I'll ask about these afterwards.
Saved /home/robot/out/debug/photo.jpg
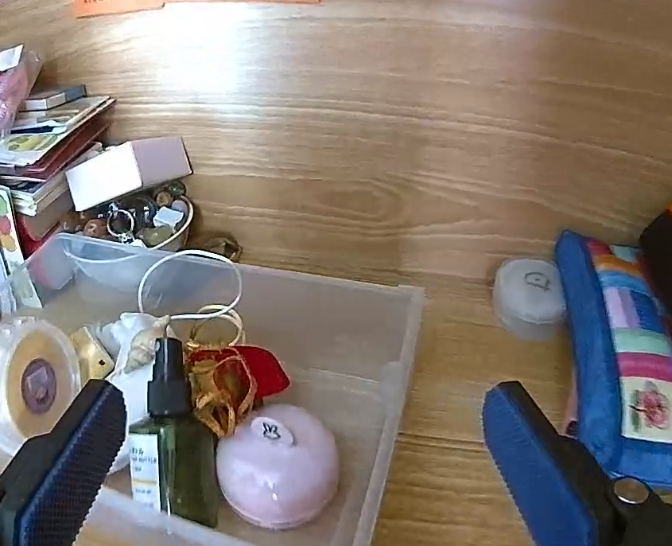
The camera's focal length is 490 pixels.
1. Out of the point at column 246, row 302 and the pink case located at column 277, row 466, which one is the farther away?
the point at column 246, row 302
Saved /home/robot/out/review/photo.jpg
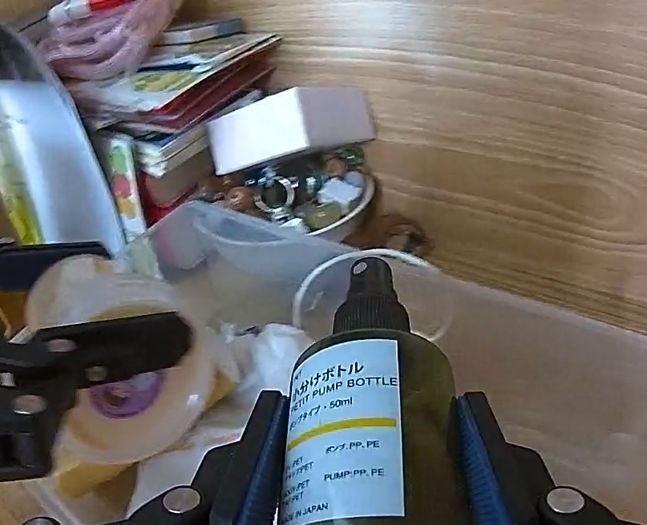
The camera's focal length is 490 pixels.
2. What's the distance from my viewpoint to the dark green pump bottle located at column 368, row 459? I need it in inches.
about 3.5in
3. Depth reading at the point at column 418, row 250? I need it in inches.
about 12.7in
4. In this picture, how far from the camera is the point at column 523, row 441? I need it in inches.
about 8.1in
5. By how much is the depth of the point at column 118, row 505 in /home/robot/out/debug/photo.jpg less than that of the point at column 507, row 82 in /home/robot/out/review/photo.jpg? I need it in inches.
3.4in
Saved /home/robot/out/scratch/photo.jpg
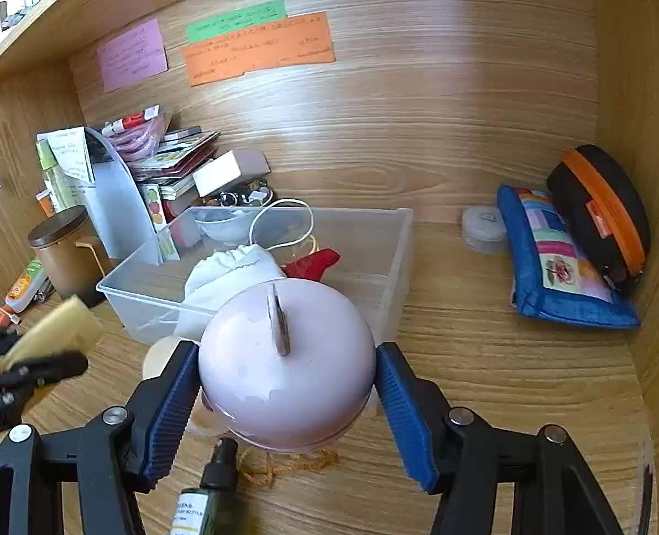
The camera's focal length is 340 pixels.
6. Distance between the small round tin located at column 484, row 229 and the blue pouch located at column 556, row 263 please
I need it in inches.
about 5.0in
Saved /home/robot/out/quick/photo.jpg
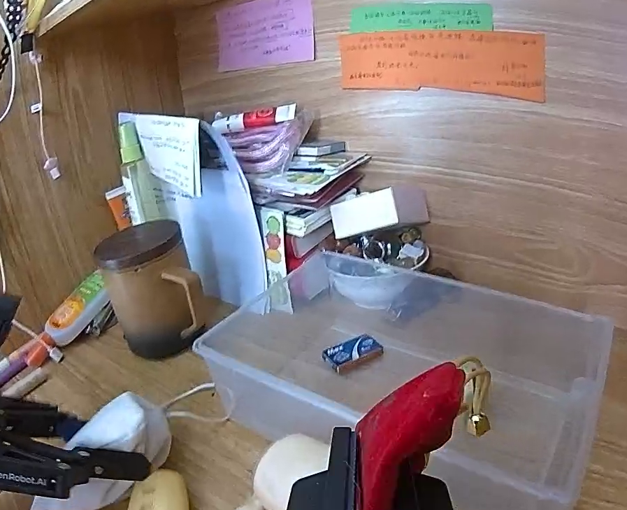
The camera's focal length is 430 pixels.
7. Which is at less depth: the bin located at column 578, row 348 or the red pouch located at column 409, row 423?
the red pouch
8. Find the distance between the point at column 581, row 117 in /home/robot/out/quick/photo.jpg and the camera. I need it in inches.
about 12.4in
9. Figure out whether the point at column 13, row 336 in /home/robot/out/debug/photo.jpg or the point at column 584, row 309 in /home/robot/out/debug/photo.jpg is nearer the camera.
the point at column 13, row 336 in /home/robot/out/debug/photo.jpg
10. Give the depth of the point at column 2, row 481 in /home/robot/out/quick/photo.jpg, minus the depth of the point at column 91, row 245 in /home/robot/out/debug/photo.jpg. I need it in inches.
-5.8in
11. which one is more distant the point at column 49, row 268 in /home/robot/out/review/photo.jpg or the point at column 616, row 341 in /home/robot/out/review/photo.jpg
the point at column 49, row 268 in /home/robot/out/review/photo.jpg
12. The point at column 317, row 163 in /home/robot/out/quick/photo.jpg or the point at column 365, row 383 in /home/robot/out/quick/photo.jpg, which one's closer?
the point at column 365, row 383 in /home/robot/out/quick/photo.jpg
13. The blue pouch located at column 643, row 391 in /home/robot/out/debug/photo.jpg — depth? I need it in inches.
about 8.7in
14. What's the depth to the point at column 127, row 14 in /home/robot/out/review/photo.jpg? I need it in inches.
about 10.5in
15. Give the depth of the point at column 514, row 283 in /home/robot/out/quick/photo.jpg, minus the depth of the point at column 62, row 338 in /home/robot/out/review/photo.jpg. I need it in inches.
11.3in
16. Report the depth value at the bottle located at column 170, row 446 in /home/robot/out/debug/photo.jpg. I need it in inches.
about 8.0in
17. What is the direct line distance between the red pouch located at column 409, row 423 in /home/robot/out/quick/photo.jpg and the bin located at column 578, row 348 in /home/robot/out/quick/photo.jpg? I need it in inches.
about 10.2in
